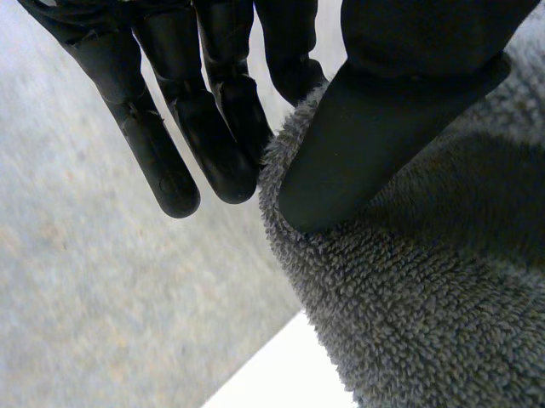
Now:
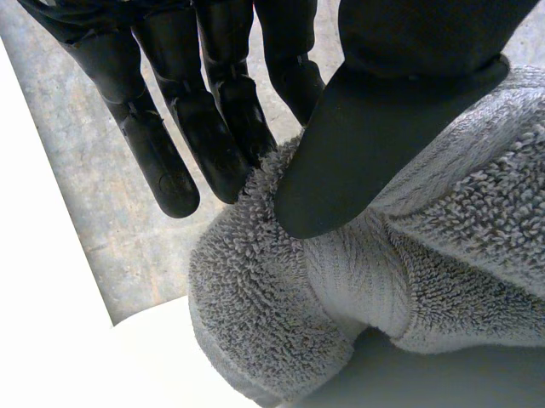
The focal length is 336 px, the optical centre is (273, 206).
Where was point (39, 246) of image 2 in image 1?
out of view
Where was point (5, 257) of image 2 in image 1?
out of view
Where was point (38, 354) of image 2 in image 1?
out of view
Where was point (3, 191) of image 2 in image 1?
out of view
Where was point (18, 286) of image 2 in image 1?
out of view
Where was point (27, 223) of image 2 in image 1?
out of view
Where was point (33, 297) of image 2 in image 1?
out of view
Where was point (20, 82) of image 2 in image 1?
out of view
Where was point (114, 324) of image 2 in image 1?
out of view
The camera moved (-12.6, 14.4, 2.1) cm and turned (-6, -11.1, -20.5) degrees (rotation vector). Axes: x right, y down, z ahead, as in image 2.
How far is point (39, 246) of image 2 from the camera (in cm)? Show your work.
In image 1: out of view, so can't triangulate
Estimated depth ≈ 46.6 cm
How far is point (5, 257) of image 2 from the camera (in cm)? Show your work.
In image 1: out of view, so can't triangulate
Estimated depth ≈ 39.6 cm
